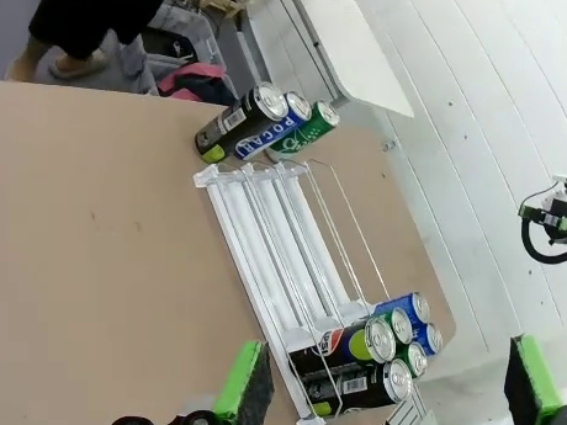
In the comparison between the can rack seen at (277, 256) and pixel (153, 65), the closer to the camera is the can rack seen at (277, 256).
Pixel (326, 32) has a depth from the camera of 1.26 meters.
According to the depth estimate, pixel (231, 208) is 0.62 meters from the camera.
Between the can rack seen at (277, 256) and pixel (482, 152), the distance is 1.61 meters.
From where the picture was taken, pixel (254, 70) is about 2.35 meters away.
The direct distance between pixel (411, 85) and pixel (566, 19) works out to 0.85 meters.
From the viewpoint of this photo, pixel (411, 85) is 2.10 meters away.
